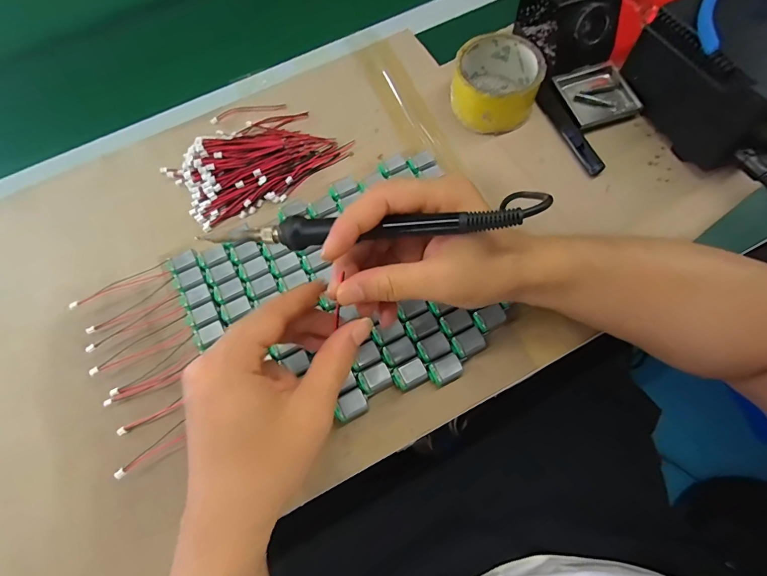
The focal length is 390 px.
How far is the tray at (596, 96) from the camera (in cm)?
41.2
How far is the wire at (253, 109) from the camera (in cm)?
43.5
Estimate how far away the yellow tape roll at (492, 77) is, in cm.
40.4
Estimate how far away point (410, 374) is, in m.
0.32
